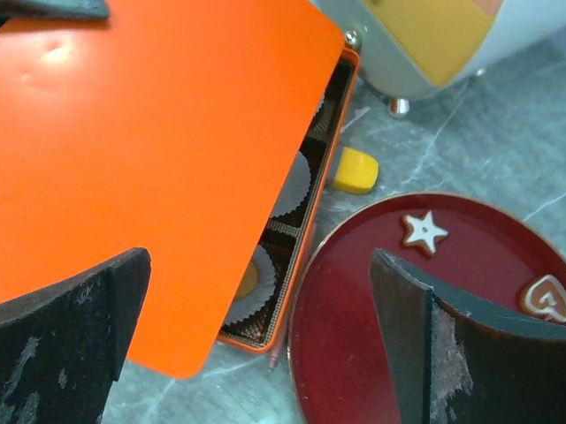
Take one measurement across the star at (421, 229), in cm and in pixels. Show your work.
True size ≈ 4.2 cm
Endpoints: (402, 222), (441, 238)
Size in the image = √((441 − 402)² + (238 − 222)²) = 42 px
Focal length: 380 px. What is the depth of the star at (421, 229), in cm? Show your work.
Distance from the camera = focal length × true size / size in the image = 380 × 4.2 / 42 = 38.0 cm
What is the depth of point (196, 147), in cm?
24.8
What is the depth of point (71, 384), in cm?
9.3
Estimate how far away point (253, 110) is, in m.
0.272
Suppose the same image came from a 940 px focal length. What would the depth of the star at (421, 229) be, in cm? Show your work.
Distance from the camera = focal length × true size / size in the image = 940 × 4.2 / 42 = 94.0 cm
